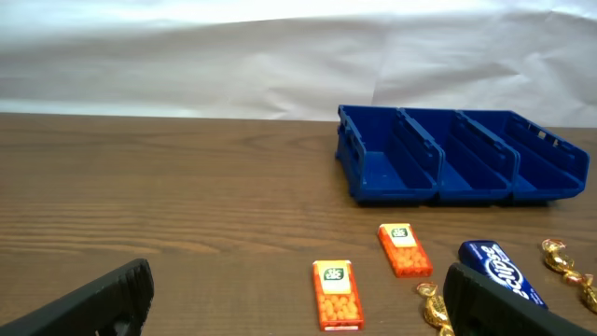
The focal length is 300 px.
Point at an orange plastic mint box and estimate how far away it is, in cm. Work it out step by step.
Position in the image: (339, 302)
Edge pixels: (317, 298), (357, 292)
Size in the image = √((357 - 317)² + (298 - 292)²) = 40 px
Actual size ≈ 3.8 cm
Depth = focal length × actual size / size in the image = 300 × 3.8 / 40 = 28.5 cm
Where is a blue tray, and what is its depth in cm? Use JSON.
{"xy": [420, 154], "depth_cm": 39.7}
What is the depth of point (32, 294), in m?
0.262
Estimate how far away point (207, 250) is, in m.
0.315
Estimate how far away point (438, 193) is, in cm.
37.4
